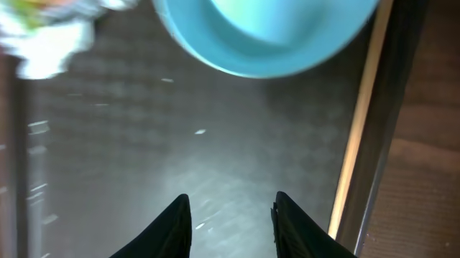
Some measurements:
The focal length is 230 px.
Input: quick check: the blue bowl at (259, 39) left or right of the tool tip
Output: Right!
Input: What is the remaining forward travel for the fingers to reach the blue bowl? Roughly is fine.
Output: 106mm or so.
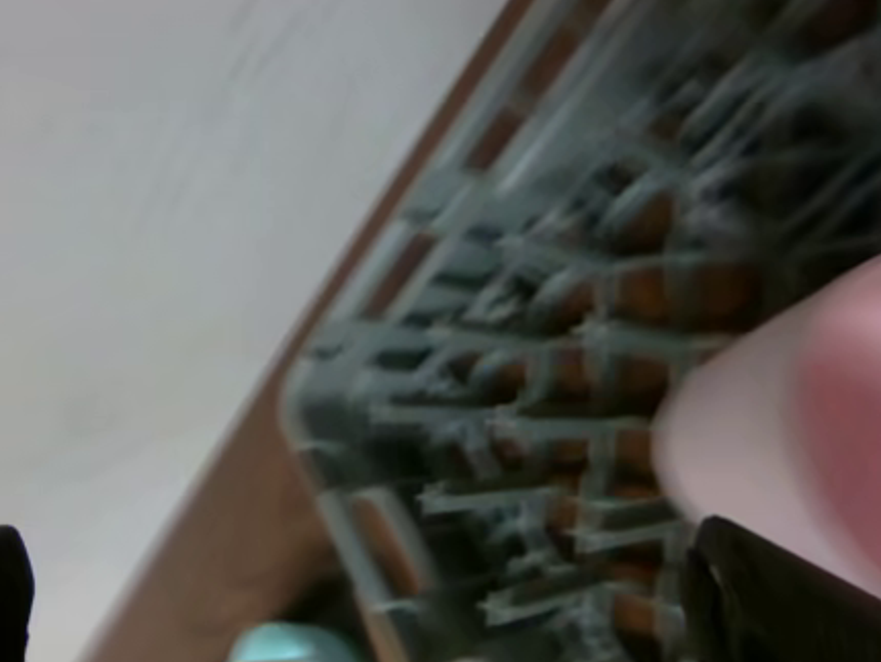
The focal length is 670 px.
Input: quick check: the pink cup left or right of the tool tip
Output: Right!
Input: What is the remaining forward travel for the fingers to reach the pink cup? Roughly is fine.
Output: 41mm or so.
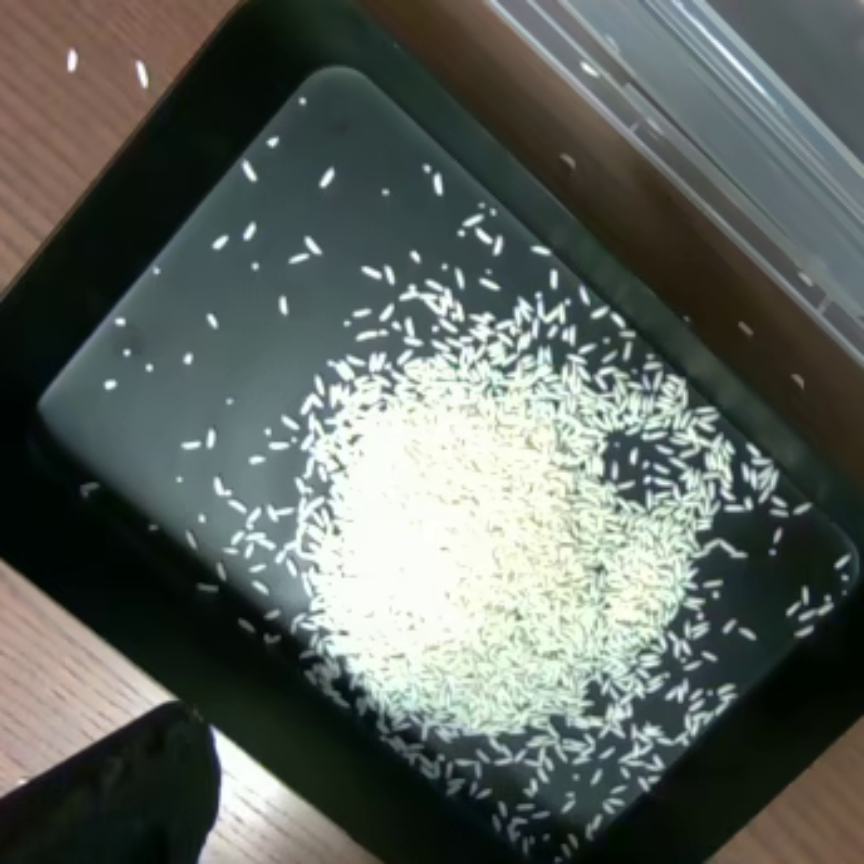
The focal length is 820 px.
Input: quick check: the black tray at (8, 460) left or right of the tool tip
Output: Left!
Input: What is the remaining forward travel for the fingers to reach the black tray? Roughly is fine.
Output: 165mm or so.
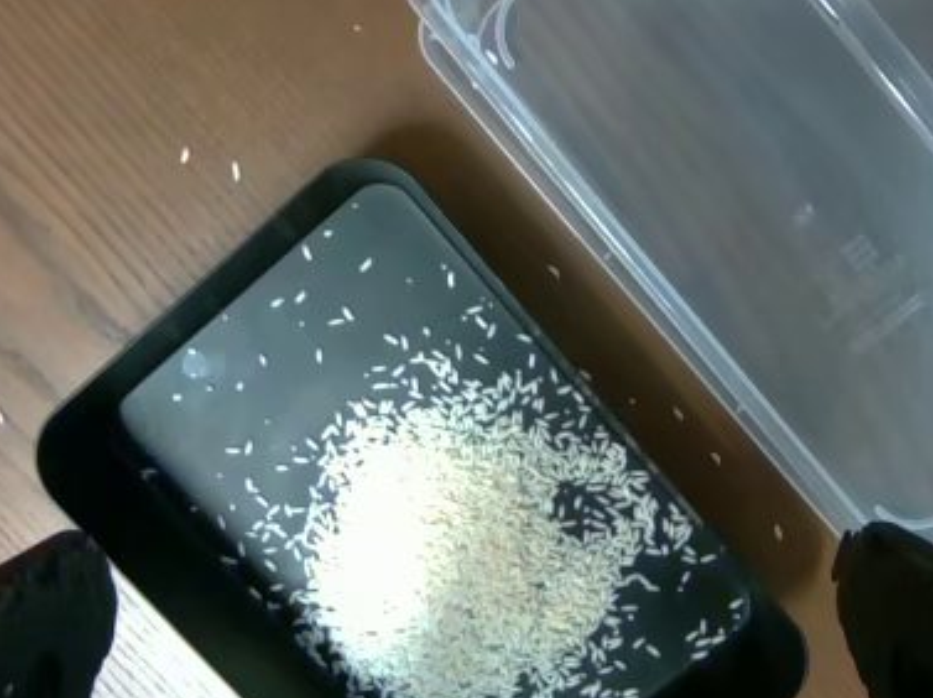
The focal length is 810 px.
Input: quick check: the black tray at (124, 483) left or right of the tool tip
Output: Left!
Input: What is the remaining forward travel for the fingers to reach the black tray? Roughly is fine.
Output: 200mm or so.
